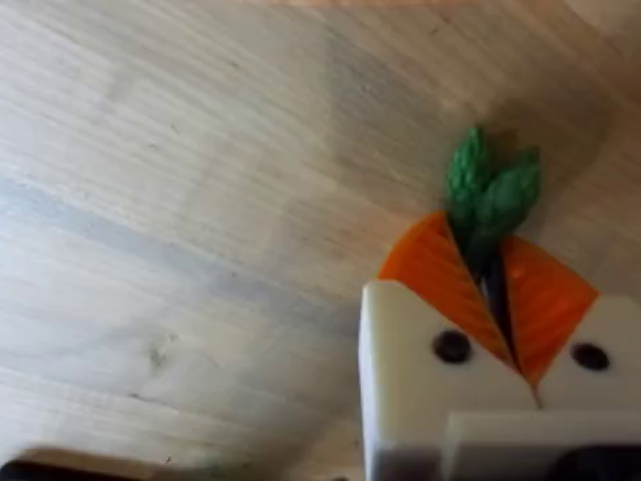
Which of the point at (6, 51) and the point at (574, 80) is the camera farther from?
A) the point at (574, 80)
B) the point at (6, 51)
A
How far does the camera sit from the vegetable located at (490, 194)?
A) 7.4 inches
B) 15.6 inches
A
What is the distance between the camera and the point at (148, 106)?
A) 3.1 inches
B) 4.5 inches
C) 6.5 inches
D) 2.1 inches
C
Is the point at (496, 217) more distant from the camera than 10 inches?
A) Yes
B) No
B
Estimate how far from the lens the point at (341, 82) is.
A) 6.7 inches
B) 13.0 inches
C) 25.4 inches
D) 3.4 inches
A
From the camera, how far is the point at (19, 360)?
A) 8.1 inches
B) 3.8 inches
A
